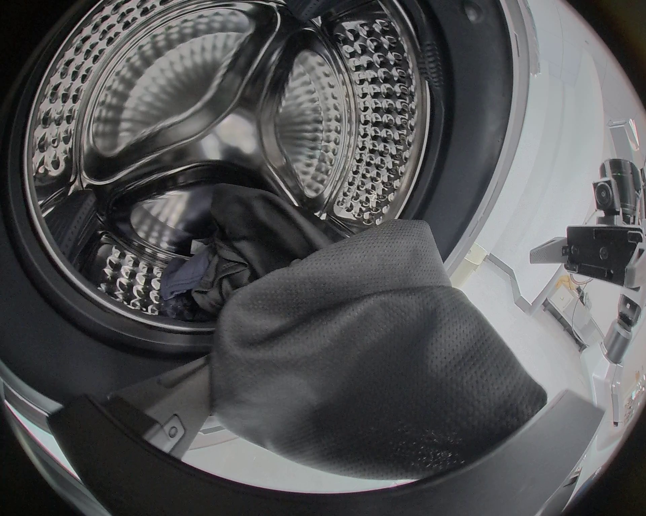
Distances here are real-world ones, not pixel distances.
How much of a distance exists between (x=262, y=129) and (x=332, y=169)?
0.203 meters

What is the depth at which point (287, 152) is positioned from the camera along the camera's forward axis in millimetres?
266

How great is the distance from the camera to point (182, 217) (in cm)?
24.2

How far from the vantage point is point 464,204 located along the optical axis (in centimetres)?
12.4

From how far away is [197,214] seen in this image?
0.254 metres

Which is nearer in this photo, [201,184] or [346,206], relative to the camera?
[201,184]

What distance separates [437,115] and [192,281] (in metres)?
0.317

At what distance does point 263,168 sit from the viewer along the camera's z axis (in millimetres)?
253

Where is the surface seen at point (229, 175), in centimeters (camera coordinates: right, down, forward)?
(-14.4, -12.8, 23.6)

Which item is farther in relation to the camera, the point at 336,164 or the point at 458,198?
the point at 336,164

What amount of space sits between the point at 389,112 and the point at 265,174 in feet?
0.787

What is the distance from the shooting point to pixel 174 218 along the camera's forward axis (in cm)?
23.6

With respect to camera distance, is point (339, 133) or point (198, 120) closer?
point (198, 120)

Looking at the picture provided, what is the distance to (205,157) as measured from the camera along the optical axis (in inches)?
7.77

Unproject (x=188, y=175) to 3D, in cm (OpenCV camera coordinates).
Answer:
(-19.6, -12.1, 20.3)

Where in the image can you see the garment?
(363, 363)

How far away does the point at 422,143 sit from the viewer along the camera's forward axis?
13.6 centimetres
